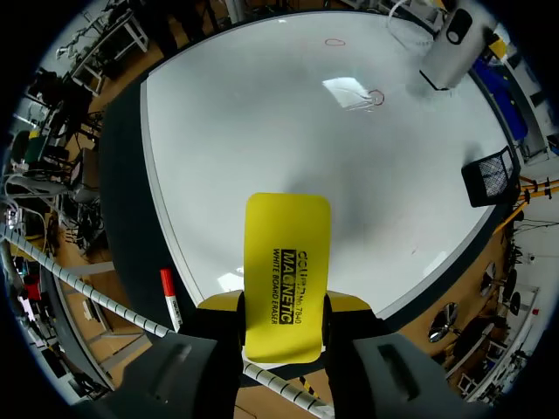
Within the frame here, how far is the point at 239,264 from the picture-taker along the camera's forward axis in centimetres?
19.7

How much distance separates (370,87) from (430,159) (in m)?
0.14

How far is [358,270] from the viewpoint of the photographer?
192mm

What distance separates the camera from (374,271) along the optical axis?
192 millimetres

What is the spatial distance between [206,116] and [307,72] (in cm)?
16.0

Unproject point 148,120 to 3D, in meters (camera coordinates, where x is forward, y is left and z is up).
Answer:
(0.218, 0.227, 0.156)

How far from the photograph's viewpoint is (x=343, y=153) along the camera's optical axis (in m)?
0.20

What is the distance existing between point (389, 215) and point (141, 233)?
0.34m

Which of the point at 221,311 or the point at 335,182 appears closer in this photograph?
the point at 221,311

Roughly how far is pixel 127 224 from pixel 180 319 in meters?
0.16

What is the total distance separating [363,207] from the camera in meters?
0.20

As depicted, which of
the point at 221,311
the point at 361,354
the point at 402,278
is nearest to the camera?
the point at 361,354

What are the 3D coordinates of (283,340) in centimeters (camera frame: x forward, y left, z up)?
(8.5, 0.0, -7.1)

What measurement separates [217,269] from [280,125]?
0.615 feet

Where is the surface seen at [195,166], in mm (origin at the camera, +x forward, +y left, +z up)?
(207, 111, 60)

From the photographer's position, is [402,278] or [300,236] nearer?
[300,236]

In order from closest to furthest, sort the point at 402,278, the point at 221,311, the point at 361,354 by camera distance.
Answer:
1. the point at 361,354
2. the point at 221,311
3. the point at 402,278

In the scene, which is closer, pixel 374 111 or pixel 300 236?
pixel 300 236

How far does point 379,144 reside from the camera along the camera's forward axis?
20.1 cm

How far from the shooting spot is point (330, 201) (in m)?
0.20

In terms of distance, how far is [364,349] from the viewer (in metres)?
0.05

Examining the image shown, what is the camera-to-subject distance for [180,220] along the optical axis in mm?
203

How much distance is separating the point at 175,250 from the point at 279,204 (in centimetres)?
17.8
